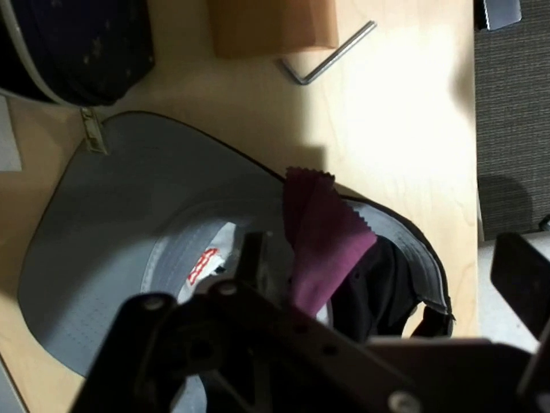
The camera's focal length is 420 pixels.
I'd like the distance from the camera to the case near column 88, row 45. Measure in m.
Maybe 0.182 metres.
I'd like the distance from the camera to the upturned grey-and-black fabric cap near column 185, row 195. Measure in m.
Maybe 0.266 metres.
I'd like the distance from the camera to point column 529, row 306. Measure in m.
Maybe 0.130 metres.
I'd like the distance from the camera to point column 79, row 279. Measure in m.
Maybe 0.284 metres.
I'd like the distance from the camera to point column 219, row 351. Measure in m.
Maybe 0.118 metres.
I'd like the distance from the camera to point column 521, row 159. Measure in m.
Maybe 1.076 metres.
